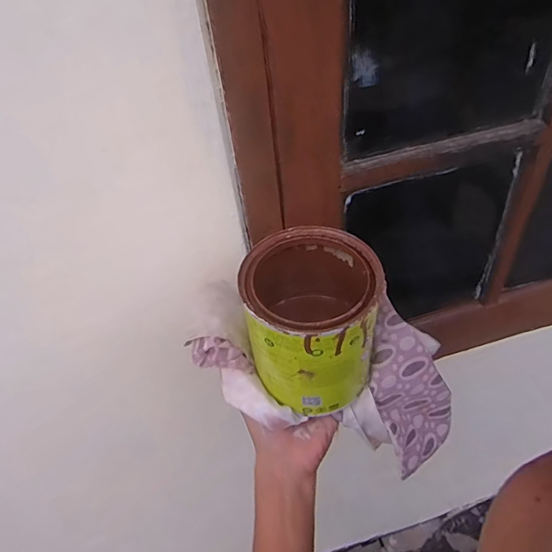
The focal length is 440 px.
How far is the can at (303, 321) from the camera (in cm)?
35.6
